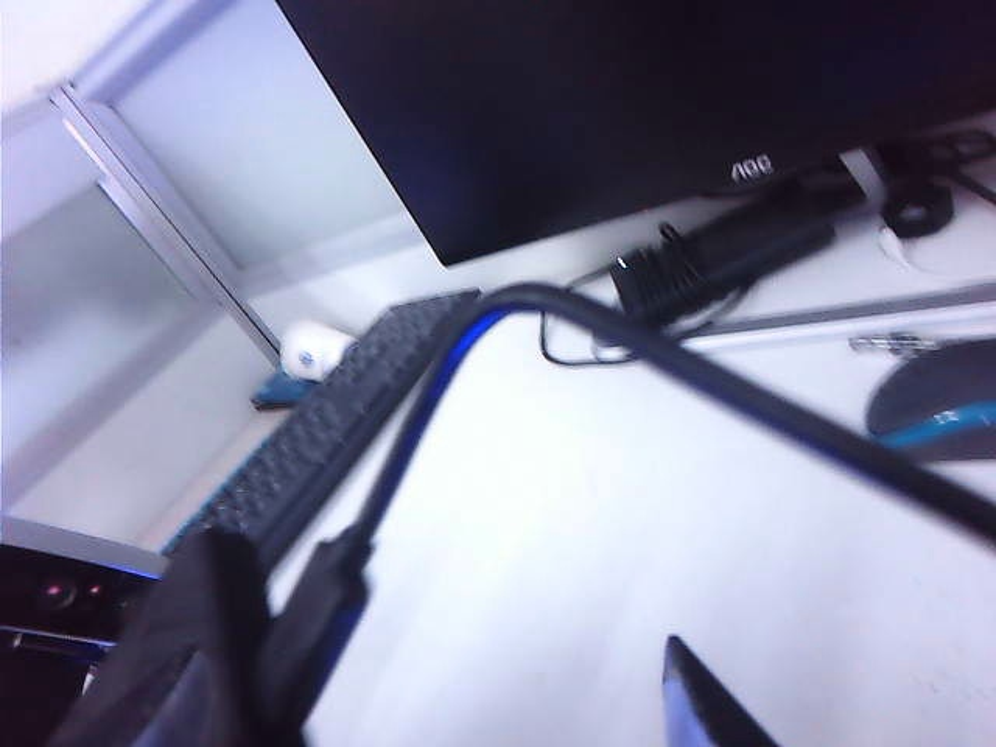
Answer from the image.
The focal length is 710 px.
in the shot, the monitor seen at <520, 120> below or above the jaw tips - Above.
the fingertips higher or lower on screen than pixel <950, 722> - Higher.
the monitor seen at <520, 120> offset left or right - Right by 9 millimeters.
